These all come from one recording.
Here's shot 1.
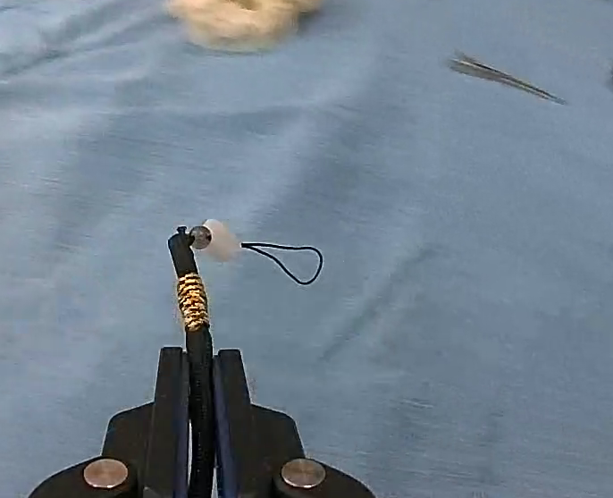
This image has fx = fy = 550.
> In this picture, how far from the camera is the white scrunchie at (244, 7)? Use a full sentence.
From the lens, the white scrunchie at (244, 7) is about 41.2 centimeters away.
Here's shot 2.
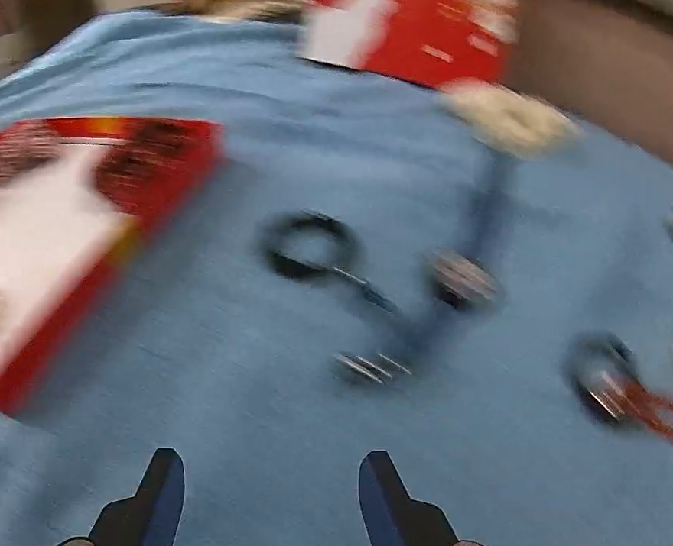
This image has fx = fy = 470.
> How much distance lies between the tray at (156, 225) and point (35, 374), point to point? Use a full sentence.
The distance separating the tray at (156, 225) and point (35, 374) is roughly 13.0 centimeters.
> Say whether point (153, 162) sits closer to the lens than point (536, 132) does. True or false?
true
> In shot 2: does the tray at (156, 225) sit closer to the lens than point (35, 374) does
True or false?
false
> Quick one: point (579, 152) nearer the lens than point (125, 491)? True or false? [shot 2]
false
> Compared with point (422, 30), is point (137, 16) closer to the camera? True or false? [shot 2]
false
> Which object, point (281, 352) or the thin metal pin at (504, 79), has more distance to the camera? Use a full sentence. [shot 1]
Of point (281, 352) and the thin metal pin at (504, 79), the one with the larger depth is the thin metal pin at (504, 79).
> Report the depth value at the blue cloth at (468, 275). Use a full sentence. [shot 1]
The blue cloth at (468, 275) is at a depth of 27.6 centimeters.
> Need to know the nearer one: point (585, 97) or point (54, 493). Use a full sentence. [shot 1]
Comparing how far point (585, 97) and point (54, 493) are from the camera, the nearer is point (54, 493).
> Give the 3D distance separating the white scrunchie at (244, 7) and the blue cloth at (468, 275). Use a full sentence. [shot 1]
The 3D distance between the white scrunchie at (244, 7) and the blue cloth at (468, 275) comes to 28.0 centimeters.
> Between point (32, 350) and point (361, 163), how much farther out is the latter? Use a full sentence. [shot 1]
The difference in camera distance, point (361, 163) minus point (32, 350), is 6.5 centimeters.
